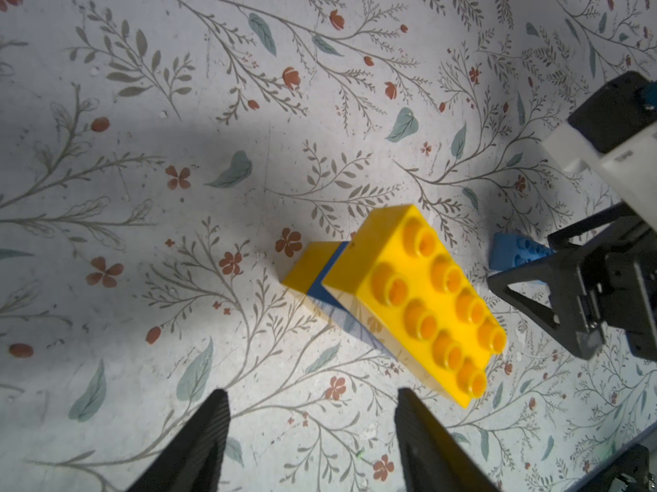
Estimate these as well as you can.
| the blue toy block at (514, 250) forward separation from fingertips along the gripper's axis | 14.3 cm |
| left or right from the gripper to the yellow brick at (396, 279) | Right |
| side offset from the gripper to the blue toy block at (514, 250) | 17.2 cm right |
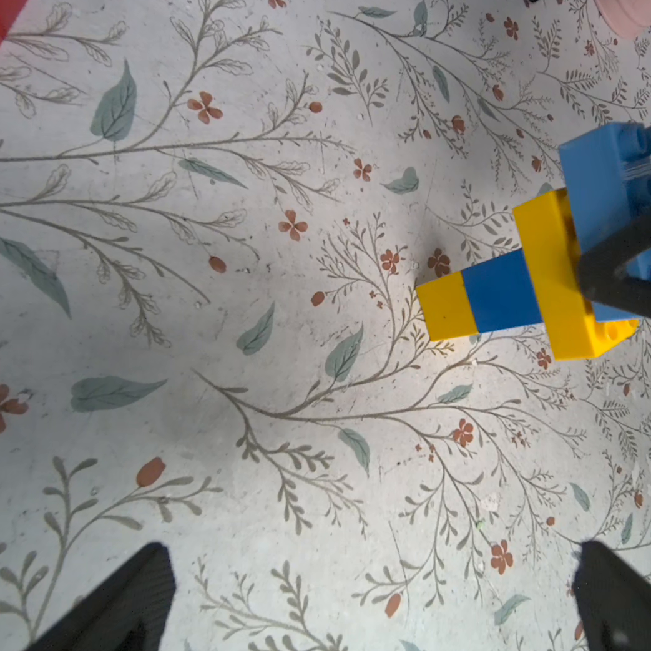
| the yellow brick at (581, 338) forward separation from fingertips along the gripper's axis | 7.6 cm |
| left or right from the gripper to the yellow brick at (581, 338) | Right |
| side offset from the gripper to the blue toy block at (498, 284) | 5.7 cm right |
